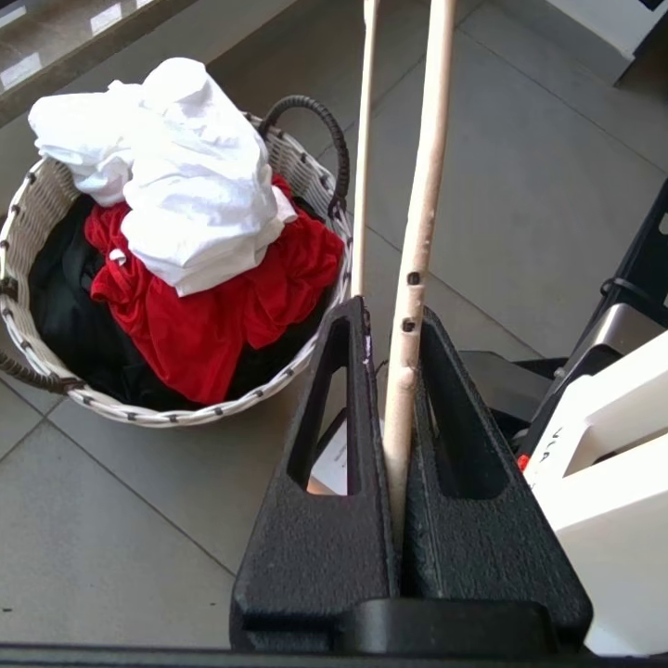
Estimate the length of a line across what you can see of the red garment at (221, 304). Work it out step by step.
Real size ≈ 22.1 cm
Endpoints: (106, 303), (314, 306)
Size in the image = sqrt((314 - 106)^2 + (306 - 303)^2) = 208 px
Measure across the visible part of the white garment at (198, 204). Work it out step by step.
Real size ≈ 24.1 cm
Endpoints: (108, 91), (250, 268)
Size in the image = sqrt((250 - 108)^2 + (268 - 91)^2) = 227 px
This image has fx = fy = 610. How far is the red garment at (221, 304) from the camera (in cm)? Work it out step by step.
Depth = focal length * real size / size in the image = 610 * 22.1 / 208 = 64.8 cm
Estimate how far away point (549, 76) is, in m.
1.455
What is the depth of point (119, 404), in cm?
62.2
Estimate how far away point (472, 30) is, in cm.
146.2
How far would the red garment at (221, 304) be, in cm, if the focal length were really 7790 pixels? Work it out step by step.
Depth = focal length * real size / size in the image = 7790 * 22.1 / 208 = 827.7 cm
